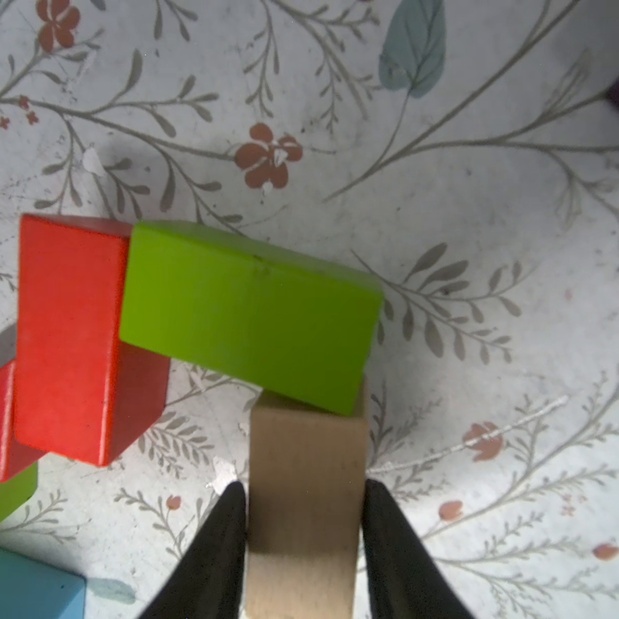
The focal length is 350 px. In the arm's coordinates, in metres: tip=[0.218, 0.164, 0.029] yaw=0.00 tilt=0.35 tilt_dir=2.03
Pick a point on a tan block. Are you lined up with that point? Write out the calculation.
Tan block: at (307, 482)
Spot straight below the gripper: (311, 501)
Error right in the image: about 0.000 m
Error up in the image: about 0.013 m
Image right, in the arm's axes = (cos(yaw), sin(yaw)) = (cos(0.00), sin(0.00)) = (1.000, 0.000)
Image up, in the arm's axes = (-sin(yaw), cos(yaw)) = (0.000, 1.000)
Move = error right * image right + error up * image up = 0.000 * (1.000, 0.000) + 0.013 * (0.000, 1.000) = (0.000, 0.013) m
New position = tip + move = (0.218, 0.164) + (0.000, 0.013) = (0.218, 0.177) m
Distance to move = sqrt(0.000^2 + 0.013^2) = 0.013 m
Lined up (within 0.02 m)? 0.013 < 0.02, so yes
